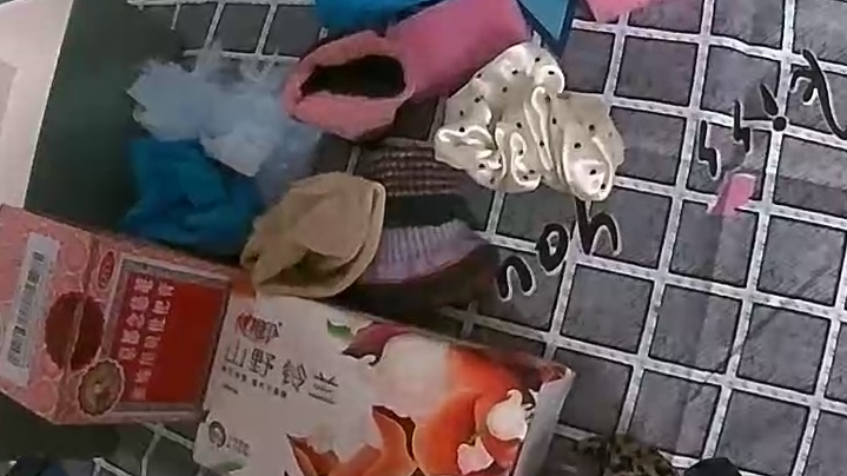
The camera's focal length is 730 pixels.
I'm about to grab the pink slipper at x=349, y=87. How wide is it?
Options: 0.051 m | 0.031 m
0.051 m
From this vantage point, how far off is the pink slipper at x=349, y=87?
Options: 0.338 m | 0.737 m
0.338 m
